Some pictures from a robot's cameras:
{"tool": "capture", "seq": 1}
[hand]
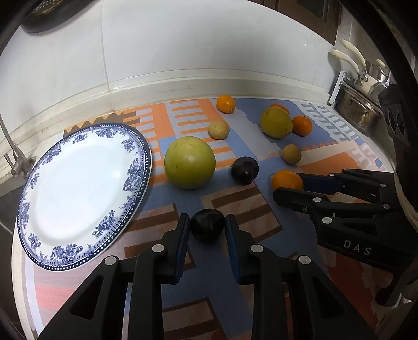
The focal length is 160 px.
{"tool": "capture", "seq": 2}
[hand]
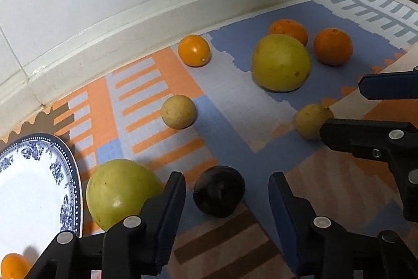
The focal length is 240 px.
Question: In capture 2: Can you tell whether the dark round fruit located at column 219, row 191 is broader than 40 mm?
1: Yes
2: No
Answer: 2: No

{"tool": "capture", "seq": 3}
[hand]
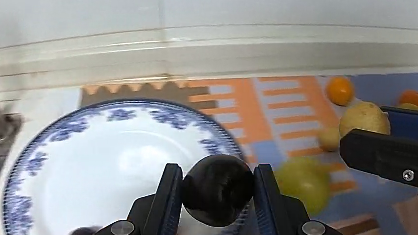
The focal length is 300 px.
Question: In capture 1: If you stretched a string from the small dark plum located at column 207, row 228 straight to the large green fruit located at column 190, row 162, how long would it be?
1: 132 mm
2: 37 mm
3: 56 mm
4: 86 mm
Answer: 3: 56 mm

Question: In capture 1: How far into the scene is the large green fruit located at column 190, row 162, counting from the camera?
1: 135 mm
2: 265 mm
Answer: 1: 135 mm

